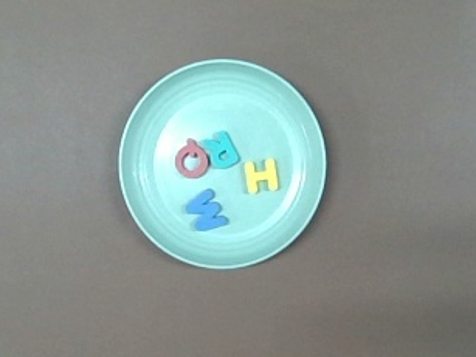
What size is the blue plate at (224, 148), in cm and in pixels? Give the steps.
Actual size ≈ 20.0 cm
Edges: (222, 59), (222, 267)
Size in pixels = 267 - 59 = 208 px
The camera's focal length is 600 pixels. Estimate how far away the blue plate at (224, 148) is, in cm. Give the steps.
Depth = focal length · actual size / size in pixels = 600 · 20.0 / 208 = 57.7 cm
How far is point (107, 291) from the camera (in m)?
0.626
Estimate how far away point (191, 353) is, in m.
0.631
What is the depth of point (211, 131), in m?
0.596
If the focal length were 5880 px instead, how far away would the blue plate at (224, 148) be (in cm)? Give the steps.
Depth = focal length · actual size / size in pixels = 5880 · 20.0 / 208 = 565.4 cm
